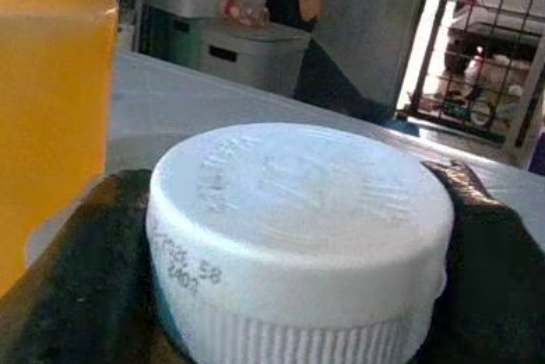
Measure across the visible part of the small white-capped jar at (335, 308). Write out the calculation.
True size ≈ 3.1 cm
Opposite edges: (160, 308), (431, 308)
Size in pixels = 431 − 160 = 271 px
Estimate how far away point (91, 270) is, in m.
0.062
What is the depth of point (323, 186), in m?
0.070
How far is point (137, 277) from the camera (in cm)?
6.4
